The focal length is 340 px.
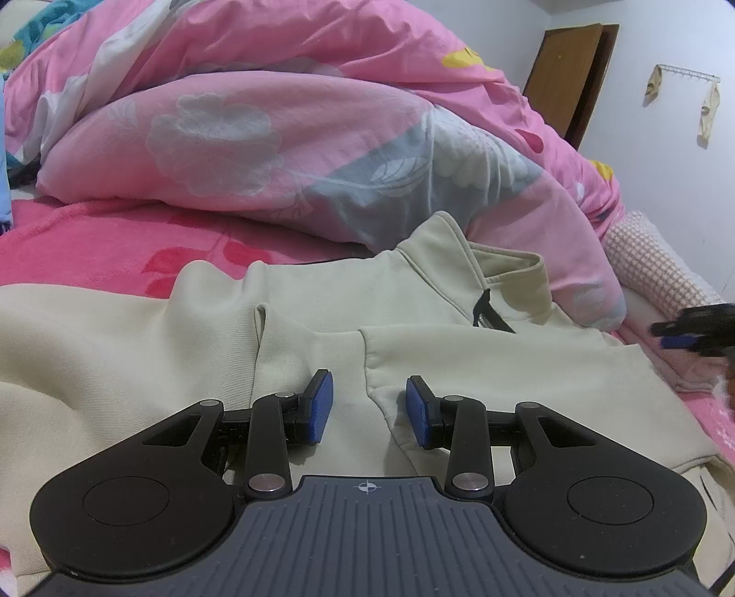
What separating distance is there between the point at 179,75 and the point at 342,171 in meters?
0.194

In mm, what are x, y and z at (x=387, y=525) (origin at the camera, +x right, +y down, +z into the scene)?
(3, 40, 50)

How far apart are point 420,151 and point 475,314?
0.514 feet

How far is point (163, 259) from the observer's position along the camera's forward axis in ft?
0.725

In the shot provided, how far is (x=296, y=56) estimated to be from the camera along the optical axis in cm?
26.8

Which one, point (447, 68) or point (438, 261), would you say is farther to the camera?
point (447, 68)

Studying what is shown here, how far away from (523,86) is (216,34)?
2.848m

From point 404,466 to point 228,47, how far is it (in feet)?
1.161

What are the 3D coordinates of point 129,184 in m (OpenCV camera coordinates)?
(-0.218, -0.104, 0.239)

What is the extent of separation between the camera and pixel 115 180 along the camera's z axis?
231 mm

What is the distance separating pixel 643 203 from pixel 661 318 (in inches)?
52.13

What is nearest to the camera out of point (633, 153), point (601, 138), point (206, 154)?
point (206, 154)

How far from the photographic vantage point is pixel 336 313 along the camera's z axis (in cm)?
18.6

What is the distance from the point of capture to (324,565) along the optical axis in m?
0.041

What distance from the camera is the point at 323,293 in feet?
0.649

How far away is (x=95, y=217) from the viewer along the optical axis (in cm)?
22.8

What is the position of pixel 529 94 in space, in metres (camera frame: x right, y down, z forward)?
(1.250, -1.602, 2.096)

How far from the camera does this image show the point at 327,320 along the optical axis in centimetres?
17.7

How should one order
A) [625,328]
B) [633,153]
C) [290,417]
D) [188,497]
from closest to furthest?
1. [188,497]
2. [290,417]
3. [625,328]
4. [633,153]

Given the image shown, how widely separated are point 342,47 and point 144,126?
0.206 m

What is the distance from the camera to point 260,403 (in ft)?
0.313

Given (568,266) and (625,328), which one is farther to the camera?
(625,328)

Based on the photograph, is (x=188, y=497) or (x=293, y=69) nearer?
(x=188, y=497)
